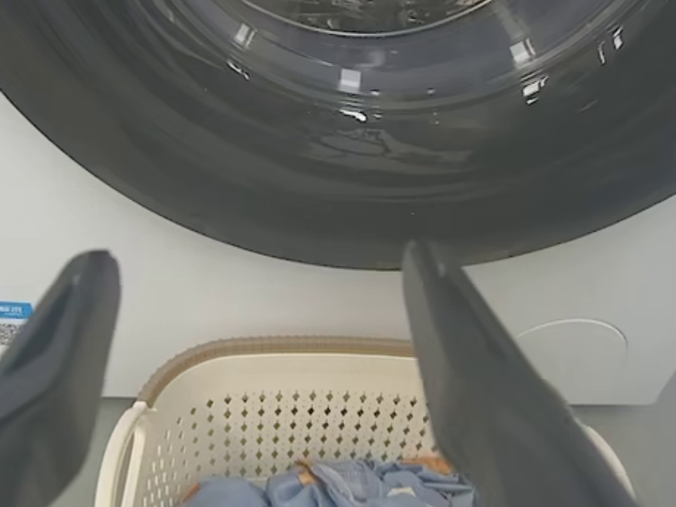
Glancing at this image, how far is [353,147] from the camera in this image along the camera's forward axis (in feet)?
1.32

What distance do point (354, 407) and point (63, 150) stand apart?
0.923 ft

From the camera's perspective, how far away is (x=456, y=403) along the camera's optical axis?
0.09 m

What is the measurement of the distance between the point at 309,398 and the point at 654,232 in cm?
25.9

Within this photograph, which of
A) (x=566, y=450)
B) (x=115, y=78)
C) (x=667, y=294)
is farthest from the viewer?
(x=667, y=294)

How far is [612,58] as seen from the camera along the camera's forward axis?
381 millimetres

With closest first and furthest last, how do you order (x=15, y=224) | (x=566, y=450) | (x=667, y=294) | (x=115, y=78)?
(x=566, y=450) < (x=115, y=78) < (x=15, y=224) < (x=667, y=294)

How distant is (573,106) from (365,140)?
0.11m

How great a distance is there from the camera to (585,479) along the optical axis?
7.3 cm

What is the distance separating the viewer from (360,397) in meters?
0.55

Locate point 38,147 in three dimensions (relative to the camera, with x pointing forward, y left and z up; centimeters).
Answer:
(41.3, 17.5, 6.0)

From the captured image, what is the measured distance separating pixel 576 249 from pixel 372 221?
0.534ft

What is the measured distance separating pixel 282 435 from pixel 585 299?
0.779 feet

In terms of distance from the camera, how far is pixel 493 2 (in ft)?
1.35

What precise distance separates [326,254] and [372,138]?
0.259ft

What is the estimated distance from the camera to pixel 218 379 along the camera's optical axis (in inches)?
20.29

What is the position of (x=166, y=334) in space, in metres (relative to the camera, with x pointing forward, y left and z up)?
(0.538, 0.124, -0.058)

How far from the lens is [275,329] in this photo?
1.778 ft

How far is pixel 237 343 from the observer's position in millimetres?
508

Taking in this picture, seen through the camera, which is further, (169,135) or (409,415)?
(409,415)

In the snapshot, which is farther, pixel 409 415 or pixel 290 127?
pixel 409 415

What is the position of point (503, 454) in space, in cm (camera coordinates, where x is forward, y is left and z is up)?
(8.0, -1.6, -2.0)

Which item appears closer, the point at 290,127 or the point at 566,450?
the point at 566,450
